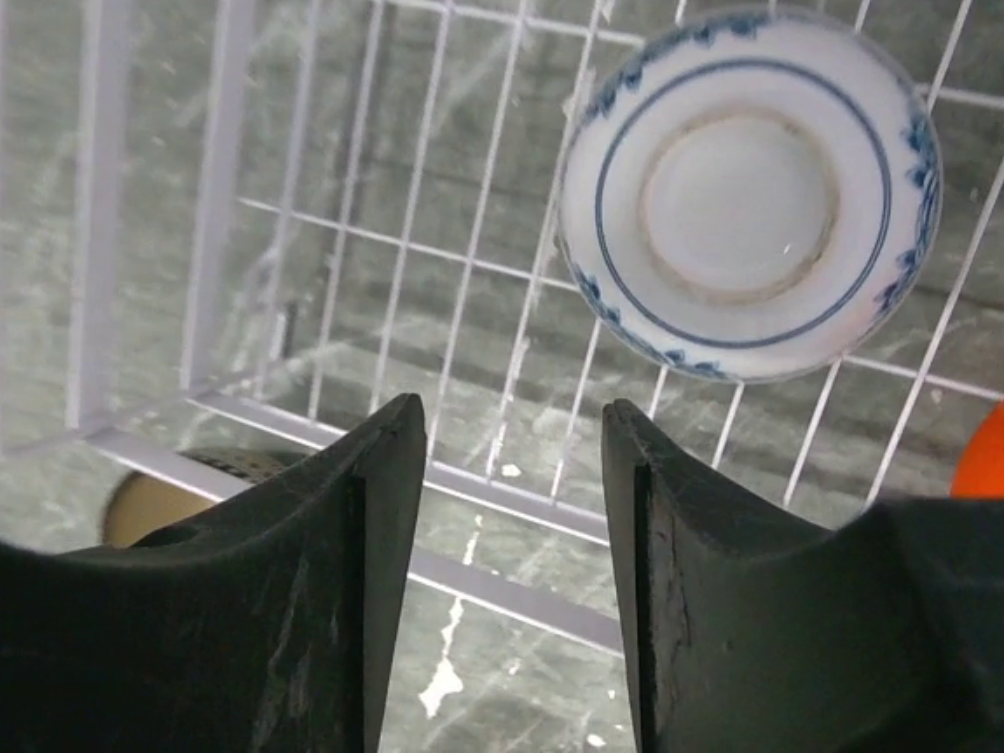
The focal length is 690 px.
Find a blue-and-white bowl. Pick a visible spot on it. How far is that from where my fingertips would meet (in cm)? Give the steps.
Where the fingertips would meet: pixel (524, 406), depth ≈ 14.9 cm
Blue-and-white bowl: pixel (753, 193), depth ≈ 16.9 cm
Forward = object depth − fingertip depth = 16.9 − 14.9 = 2.0 cm
Right of the fingertips ≈ 5.6 cm
Down from the fingertips ≈ -5.0 cm
Straight-line distance = √(forward² + right² + down²) = √(2.0² + 5.6² + (-5.0)²) = 7.8 cm
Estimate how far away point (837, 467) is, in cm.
27.5
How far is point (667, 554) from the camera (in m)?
0.08
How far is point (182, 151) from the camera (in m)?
0.33
